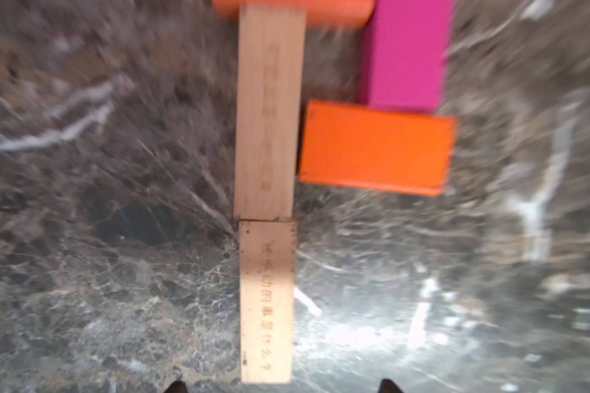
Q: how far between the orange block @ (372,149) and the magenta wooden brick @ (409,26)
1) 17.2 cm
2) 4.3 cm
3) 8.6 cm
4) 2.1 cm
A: 2) 4.3 cm
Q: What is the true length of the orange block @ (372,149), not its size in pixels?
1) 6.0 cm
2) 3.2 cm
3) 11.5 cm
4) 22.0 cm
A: 1) 6.0 cm
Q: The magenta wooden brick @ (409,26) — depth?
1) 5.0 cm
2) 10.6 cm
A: 2) 10.6 cm
